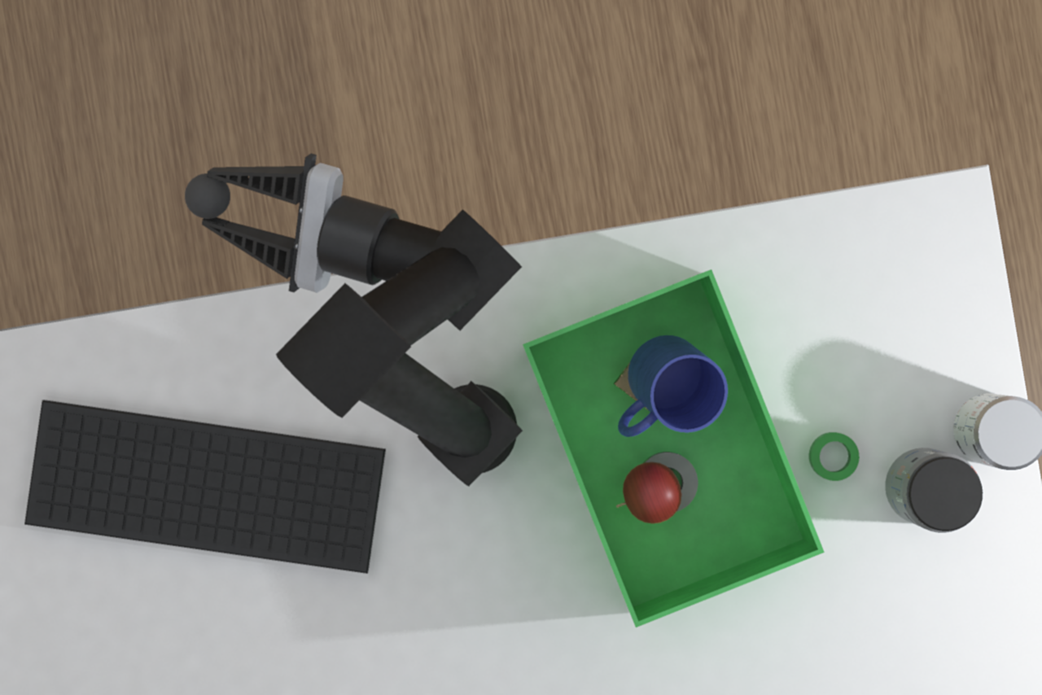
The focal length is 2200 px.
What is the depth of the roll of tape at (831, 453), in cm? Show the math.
True span ≈ 5.2 cm
Edge pixels: (816, 438), (852, 474)
Apparent span = √((852 - 816)² + (474 - 438)²) = 51 px
Distance = focal length × true span / apparent span = 2200 × 5.2 / 51 = 224.3 cm
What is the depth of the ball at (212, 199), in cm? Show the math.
True span ≈ 3.8 cm
Edge pixels: (187, 188), (227, 206)
Apparent span = √((227 - 187)² + (206 - 188)²) = 44 px
Distance = focal length × true span / apparent span = 2200 × 3.8 / 44 = 190.0 cm
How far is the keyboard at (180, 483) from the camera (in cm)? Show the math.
True span ≈ 35.7 cm
Edge pixels: (33, 462), (376, 511)
Apparent span = √((376 - 33)² + (511 - 462)²) = 346 px
Distance = focal length × true span / apparent span = 2200 × 35.7 / 346 = 227.0 cm
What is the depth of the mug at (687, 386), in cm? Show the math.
True span ≈ 9.9 cm
Edge pixels: (629, 386), (727, 386)
Apparent span = 727 - 629 = 98 px
Distance = focal length × true span / apparent span = 2200 × 9.9 / 98 = 222.2 cm
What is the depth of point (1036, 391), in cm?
317.2
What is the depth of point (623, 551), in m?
2.28
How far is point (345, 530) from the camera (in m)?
2.27
